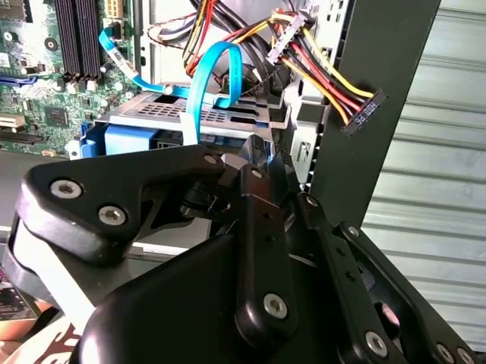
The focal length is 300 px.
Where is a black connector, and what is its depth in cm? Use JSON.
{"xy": [360, 119], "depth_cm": 13.1}
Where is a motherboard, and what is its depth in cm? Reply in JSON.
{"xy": [59, 83], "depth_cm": 29.9}
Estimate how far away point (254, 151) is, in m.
0.145
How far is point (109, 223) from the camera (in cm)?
6.9
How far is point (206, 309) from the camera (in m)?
0.065
